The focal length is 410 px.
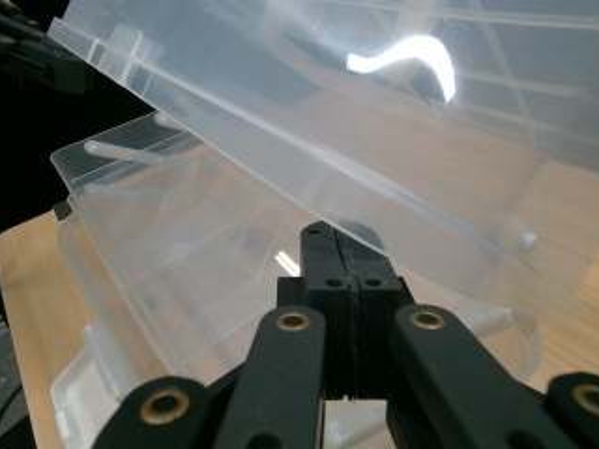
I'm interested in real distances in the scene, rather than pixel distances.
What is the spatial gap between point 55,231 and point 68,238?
0.225 meters

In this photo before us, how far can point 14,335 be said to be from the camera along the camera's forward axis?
1.264 ft

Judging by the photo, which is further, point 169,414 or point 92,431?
point 92,431

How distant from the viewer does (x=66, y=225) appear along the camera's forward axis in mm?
327

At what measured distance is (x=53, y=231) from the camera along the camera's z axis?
20.04 inches

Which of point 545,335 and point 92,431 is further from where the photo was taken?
point 545,335

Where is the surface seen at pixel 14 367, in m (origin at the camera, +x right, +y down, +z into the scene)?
(-0.806, 0.405, 1.144)

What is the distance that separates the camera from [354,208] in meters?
0.088

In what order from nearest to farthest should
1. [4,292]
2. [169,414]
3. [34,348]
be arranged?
[169,414] → [34,348] → [4,292]

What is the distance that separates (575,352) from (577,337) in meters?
0.014

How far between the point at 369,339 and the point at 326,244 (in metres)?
0.027

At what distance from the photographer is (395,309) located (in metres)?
0.077

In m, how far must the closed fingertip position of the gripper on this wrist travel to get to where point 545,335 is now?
0.285

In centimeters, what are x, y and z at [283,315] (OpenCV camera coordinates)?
(-0.3, 1.6, 7.0)

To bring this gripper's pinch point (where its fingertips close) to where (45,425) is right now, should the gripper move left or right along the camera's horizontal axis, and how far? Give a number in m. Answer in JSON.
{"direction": "left", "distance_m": 0.203}

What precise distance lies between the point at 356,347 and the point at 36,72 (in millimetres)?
291

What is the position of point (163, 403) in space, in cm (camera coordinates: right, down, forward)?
(-1.8, 2.3, 5.3)

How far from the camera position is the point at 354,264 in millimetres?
86

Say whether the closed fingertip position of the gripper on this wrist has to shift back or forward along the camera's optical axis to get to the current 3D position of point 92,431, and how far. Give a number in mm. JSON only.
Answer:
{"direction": "forward", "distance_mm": 117}

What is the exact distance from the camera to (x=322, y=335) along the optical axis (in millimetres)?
64

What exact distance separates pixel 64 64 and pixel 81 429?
22.5cm

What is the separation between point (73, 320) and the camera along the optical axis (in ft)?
1.278

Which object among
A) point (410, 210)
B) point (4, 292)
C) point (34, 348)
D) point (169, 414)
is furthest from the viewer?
point (4, 292)

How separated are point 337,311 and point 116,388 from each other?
0.186m

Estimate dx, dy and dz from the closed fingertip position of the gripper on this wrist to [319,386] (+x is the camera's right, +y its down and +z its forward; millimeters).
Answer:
(-7, 15, -59)

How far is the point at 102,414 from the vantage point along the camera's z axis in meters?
0.233

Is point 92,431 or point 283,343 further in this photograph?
point 92,431
